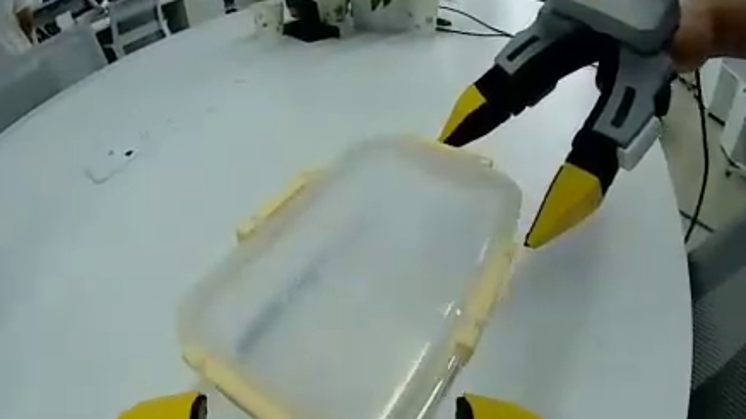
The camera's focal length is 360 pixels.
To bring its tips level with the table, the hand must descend 0.066 meters.
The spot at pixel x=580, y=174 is 0.099 meters above the table.
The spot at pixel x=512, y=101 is 0.099 meters above the table.
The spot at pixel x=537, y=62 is 0.127 meters above the table.
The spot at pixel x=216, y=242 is 0.000 meters above the table.
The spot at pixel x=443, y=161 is 0.068 meters above the table.
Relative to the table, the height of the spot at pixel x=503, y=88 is 0.107 meters.
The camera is 0.189 meters above the table.
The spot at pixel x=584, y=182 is 0.097 meters above the table.
